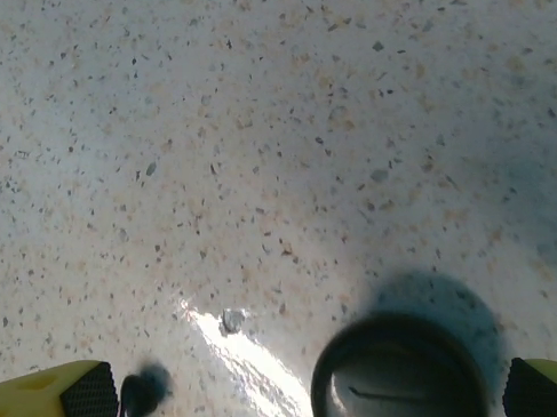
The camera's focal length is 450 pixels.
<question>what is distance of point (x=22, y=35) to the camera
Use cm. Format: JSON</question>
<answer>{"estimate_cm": 19.6}</answer>
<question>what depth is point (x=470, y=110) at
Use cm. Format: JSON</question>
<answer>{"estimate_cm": 12.5}</answer>
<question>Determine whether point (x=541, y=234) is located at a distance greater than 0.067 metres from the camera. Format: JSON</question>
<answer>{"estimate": true}</answer>
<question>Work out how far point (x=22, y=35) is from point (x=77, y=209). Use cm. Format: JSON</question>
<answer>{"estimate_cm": 8.0}</answer>
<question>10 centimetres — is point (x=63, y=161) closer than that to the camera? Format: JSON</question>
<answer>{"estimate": false}</answer>
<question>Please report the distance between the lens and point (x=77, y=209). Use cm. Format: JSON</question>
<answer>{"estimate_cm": 18.6}</answer>
